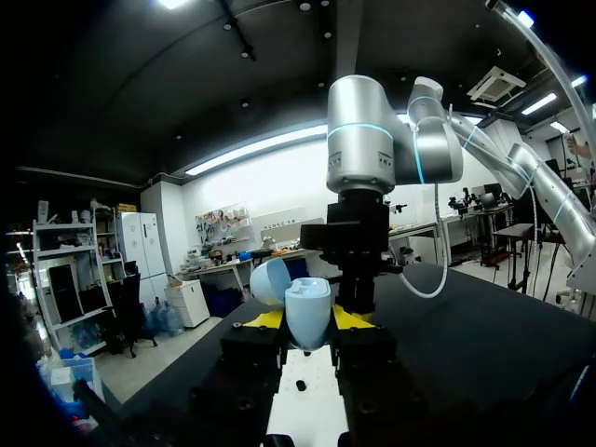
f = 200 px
### I'd like to know which is nearer the camera: point column 438, row 256 or point column 295, row 116.
A: point column 438, row 256
B: point column 295, row 116
A

### I'd like to know which is nearer the camera: point column 318, row 73 or point column 286, row 182.
A: point column 286, row 182
B: point column 318, row 73
B

### I'd like to know which is nearer the camera: point column 308, row 378 or point column 179, row 303.
A: point column 308, row 378
B: point column 179, row 303
A

### How far back from the lens is point column 348, row 159?
A: 0.23 m
B: 0.35 m
A

